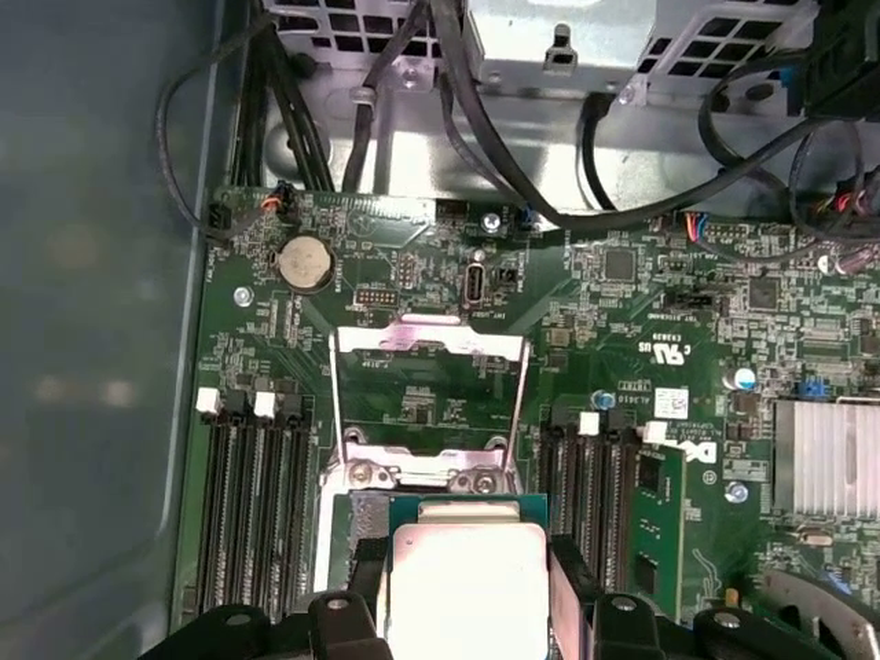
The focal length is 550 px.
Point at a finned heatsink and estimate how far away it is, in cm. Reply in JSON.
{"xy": [825, 461], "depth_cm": 19.9}
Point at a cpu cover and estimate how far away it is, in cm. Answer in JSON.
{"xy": [429, 340], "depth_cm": 21.0}
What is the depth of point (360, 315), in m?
0.213
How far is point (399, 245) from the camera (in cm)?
21.5
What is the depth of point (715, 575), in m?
0.206
